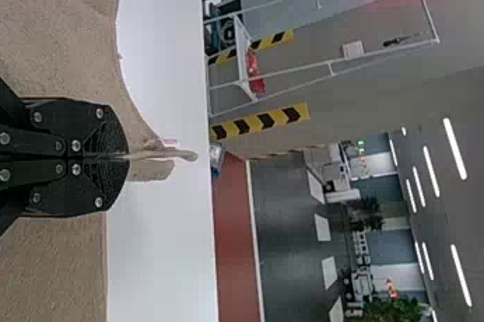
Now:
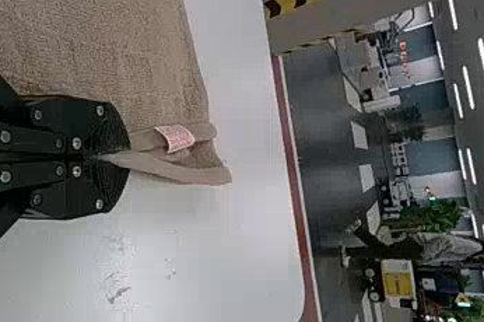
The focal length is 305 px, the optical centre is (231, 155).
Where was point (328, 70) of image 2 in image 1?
[293, 166]
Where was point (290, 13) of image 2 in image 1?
[258, 132]
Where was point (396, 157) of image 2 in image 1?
[358, 245]
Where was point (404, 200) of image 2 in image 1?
[367, 296]
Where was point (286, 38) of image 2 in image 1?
[254, 148]
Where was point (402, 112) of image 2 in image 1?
[362, 202]
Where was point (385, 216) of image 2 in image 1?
[348, 312]
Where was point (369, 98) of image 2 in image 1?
[332, 189]
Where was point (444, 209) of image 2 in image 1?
[405, 307]
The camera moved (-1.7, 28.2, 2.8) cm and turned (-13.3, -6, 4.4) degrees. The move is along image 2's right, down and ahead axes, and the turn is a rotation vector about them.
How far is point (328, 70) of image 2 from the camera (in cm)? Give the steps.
Same point in image 1: (293, 166)
Lens distortion: small
Without the rotation = (293, 166) rotated by (13.3, 6, -4.4) degrees = (327, 87)
Shift in y = 87 − 70 = 17 px
Pixels from centre = 87 − 155 = -68 px
Depth = (focal length × move down − pixels from centre × move ahead) / shift = (305 × 28.2 − (-68) × 2.8) / 17 = (8601 − (-190.4)) / 17 = 8791.4 / 17 = 517.1 cm
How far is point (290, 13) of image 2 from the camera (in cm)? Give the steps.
Same point in image 1: (258, 132)
Lens distortion: small
Without the rotation = (258, 132) rotated by (13.3, 6, -4.4) degrees = (288, 54)
Shift in y = 54 − 13 = 41 px
Pixels from centre = 54 − 155 = -101 px
Depth = (focal length × move down − pixels from centre × move ahead) / shift = (305 × 28.2 − (-101) × 2.8) / 41 = (8601 − (-282.8)) / 41 = 8883.8 / 41 = 216.7 cm
